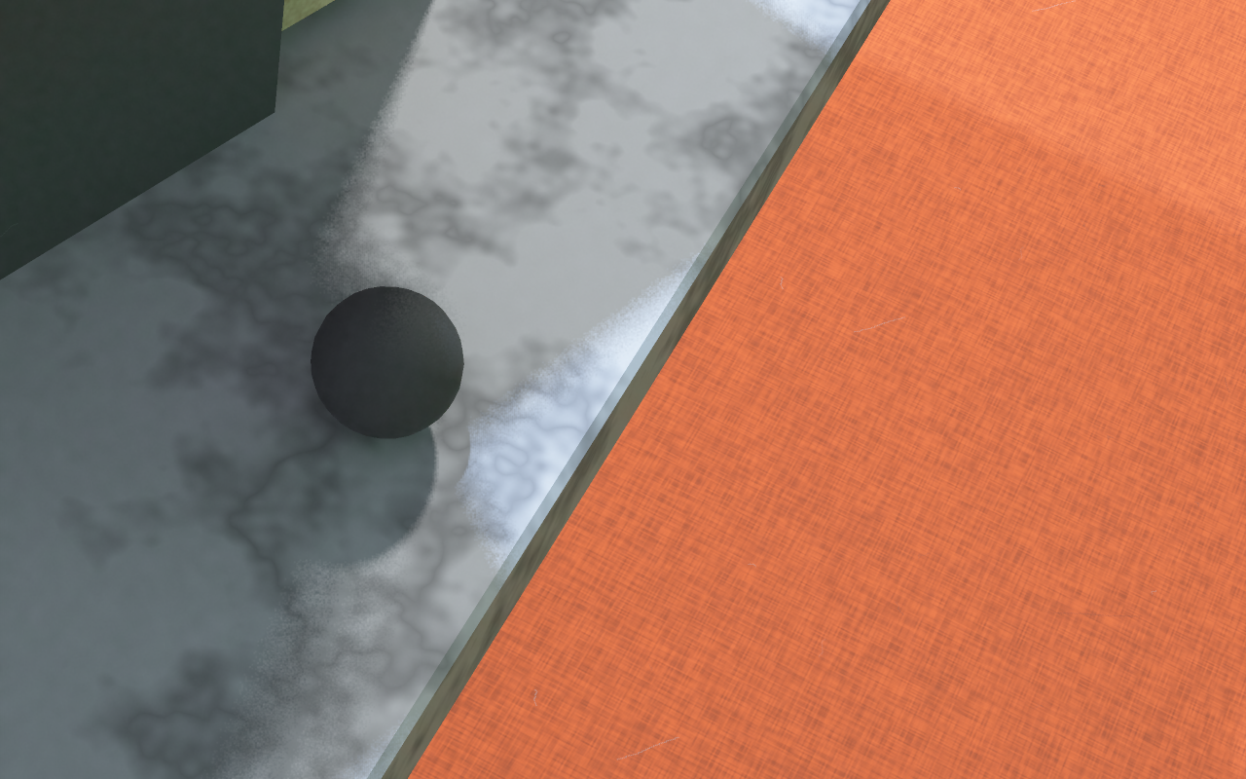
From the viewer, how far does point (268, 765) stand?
453 millimetres

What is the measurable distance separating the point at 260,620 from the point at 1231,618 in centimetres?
94.6

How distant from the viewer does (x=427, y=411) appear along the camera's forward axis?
488 mm

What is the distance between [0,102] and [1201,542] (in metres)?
0.997

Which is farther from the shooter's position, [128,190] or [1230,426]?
[1230,426]

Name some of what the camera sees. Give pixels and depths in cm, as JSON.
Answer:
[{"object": "ball", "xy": [386, 362], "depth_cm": 48.0}]

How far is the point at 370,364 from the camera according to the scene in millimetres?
480

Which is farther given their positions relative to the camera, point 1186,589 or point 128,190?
point 1186,589

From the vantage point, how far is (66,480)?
484 mm

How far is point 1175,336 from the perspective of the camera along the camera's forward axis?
144.4 cm

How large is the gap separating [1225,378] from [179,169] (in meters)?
1.003

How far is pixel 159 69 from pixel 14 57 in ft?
0.150

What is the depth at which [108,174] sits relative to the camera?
1.697 ft

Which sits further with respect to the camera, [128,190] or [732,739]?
[732,739]

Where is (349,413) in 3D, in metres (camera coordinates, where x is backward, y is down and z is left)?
(-0.486, 0.005, 0.055)

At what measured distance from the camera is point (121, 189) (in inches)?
20.66

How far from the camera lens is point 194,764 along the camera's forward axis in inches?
17.73

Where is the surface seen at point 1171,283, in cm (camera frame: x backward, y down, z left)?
(-147.0, -6.4, -33.5)
